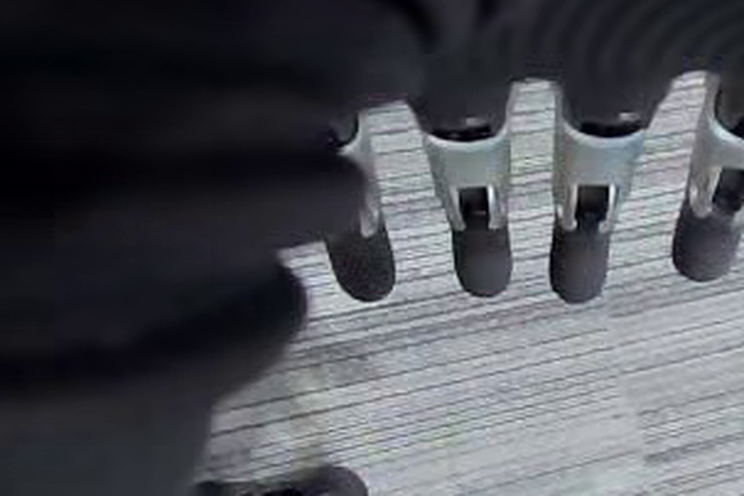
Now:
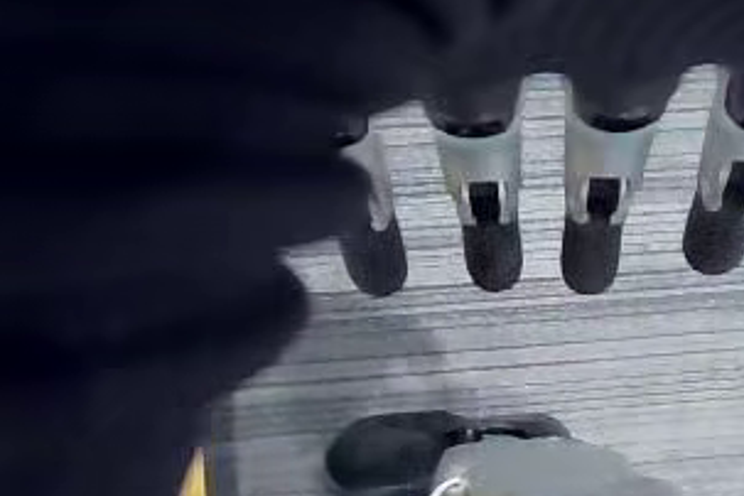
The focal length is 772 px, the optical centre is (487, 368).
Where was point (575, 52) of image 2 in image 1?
on the gripper
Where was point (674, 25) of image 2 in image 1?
on the gripper
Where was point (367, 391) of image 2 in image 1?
hidden
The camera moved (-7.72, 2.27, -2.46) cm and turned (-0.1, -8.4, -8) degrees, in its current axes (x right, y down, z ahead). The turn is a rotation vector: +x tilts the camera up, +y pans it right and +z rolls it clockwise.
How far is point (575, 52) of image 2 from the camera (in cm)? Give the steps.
In image 1: it moves with the camera, so can't triangulate
Estimated depth ≈ 9.4 cm
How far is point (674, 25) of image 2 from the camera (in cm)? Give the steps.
In image 1: it moves with the camera, so can't triangulate
Estimated depth ≈ 8.7 cm
